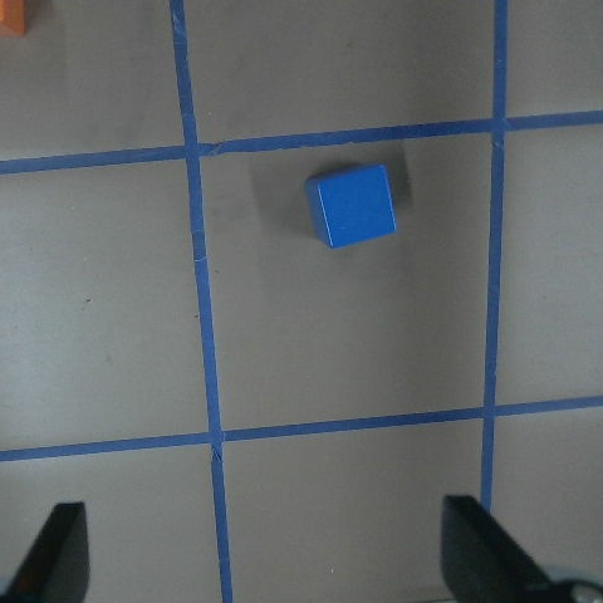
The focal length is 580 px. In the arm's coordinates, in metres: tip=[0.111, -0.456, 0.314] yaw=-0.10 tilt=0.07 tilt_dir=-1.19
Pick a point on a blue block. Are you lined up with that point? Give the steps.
Blue block: at (349, 201)
Spot straight below the gripper: (221, 306)
Offset right in the image ≈ 0.090 m
Offset up in the image ≈ 0.083 m
Image right, in the arm's axes = (cos(yaw), sin(yaw)) = (cos(-0.10), sin(-0.10)) = (0.995, -0.100)
Image up, in the arm's axes = (-sin(yaw), cos(yaw)) = (0.100, 0.995)
Move = offset right × image right + offset up × image up = 0.090 × (0.995, -0.100) + 0.083 × (0.100, 0.995) = (0.098, 0.074) m
Target = tip + move = (0.111, -0.456) + (0.098, 0.074) = (0.209, -0.382) m
Length of the move = √(0.098² + 0.074²) = 0.123 m
Lined up (within 0.02 m)? 0.123 ≥ 0.02, so no
